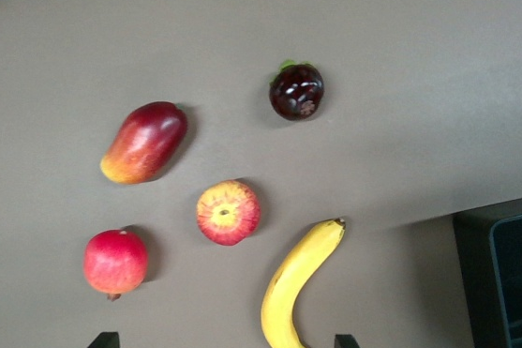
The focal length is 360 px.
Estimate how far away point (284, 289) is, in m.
0.43
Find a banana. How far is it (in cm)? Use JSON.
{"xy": [307, 255], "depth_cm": 42.4}
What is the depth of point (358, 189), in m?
0.44
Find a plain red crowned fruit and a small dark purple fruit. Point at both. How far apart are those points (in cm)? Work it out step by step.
Plain red crowned fruit: at (116, 255), depth ≈ 42.0 cm
Small dark purple fruit: at (297, 88), depth ≈ 38.2 cm
Offset across the image ≈ 27.2 cm
Depth offset = 42.0 − 38.2 = 3.8 cm
Distance = √(offset across the image² + depth offset²) = √(27.2² + 3.8²) = 27.5 cm
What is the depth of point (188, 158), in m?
0.46
